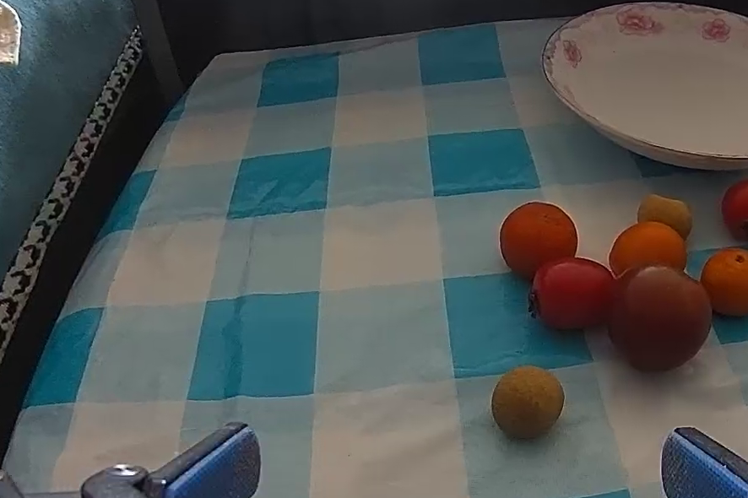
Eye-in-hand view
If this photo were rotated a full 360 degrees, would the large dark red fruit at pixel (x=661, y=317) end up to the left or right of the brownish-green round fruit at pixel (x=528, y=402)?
right
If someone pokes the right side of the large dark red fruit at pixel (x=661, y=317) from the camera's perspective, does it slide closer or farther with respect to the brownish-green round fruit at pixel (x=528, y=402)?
closer
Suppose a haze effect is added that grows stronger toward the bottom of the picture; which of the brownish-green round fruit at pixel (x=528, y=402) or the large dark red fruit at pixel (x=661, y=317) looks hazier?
the brownish-green round fruit
